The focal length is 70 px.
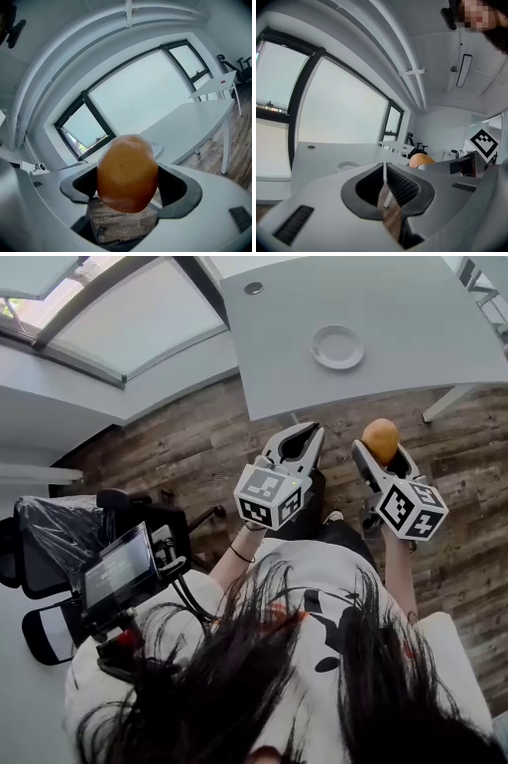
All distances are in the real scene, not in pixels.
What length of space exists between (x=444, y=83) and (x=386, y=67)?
266.3cm

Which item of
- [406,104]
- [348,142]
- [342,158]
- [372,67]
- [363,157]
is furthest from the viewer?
[406,104]

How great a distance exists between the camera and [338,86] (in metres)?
0.880

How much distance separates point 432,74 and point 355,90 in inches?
105.00

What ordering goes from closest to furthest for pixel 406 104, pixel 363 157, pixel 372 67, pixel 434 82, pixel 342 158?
pixel 342 158
pixel 363 157
pixel 372 67
pixel 406 104
pixel 434 82

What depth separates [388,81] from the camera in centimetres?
115.1

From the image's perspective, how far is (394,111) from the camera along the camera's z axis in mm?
2111

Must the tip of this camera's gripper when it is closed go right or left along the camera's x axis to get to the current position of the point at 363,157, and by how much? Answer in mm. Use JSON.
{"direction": "left", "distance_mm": 166}

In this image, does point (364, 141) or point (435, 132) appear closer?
point (364, 141)

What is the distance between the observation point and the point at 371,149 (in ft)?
2.643

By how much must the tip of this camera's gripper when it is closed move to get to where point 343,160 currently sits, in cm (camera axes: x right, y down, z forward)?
(-26.8, 17.2, 32.9)

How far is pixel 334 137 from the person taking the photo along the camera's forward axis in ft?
3.230

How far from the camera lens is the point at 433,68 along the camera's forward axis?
1.716 meters

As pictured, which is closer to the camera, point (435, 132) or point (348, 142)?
point (348, 142)

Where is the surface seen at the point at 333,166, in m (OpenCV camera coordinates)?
(-0.271, 0.219, 0.341)

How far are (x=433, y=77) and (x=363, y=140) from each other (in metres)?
3.130

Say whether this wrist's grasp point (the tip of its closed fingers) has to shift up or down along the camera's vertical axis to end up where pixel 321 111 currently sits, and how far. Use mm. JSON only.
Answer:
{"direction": "up", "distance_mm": 233}

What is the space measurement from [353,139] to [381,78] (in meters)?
1.090

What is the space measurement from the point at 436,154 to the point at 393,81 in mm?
2953

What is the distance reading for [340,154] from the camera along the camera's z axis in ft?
1.610

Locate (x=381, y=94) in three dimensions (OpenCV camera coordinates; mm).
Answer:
(-20, -674, 1525)

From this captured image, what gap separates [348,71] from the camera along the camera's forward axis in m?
0.896

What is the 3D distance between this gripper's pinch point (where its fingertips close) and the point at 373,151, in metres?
0.696

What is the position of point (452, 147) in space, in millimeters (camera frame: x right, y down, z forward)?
(2632, 838, 2066)

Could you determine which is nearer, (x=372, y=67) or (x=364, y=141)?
(x=372, y=67)

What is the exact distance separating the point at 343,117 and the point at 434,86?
11.563 ft

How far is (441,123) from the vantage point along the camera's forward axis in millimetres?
2430
